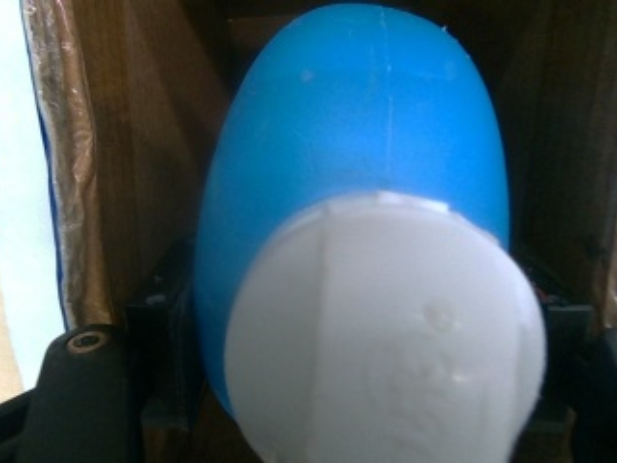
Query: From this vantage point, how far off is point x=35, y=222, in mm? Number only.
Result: 230
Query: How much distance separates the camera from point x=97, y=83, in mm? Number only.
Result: 72
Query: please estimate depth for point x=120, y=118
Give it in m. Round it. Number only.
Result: 0.08
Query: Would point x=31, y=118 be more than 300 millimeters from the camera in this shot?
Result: No
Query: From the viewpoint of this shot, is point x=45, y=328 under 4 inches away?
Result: No
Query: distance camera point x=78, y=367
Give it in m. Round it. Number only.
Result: 0.06
